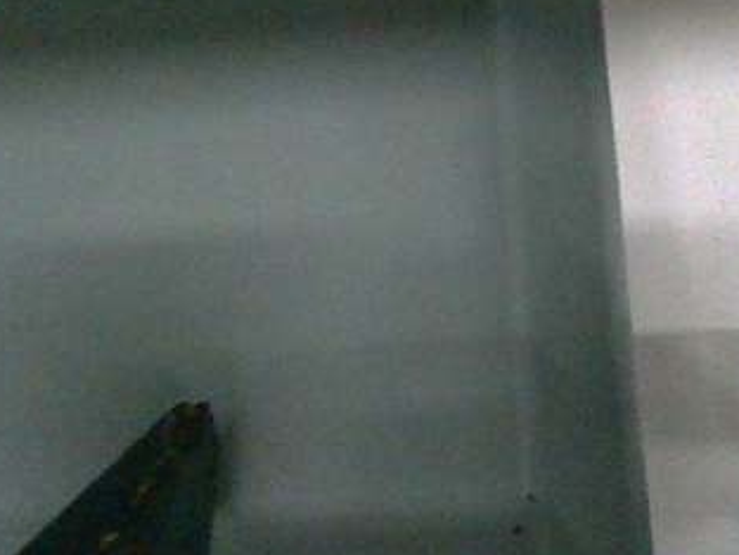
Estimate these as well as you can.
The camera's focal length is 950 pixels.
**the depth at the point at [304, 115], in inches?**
4.4 inches

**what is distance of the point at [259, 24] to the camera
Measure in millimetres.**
113 millimetres

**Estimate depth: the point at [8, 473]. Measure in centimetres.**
10.9 centimetres

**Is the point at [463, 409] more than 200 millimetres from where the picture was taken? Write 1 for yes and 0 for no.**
0

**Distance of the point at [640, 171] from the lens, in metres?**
0.108 metres

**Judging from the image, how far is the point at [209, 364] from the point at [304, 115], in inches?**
1.2 inches

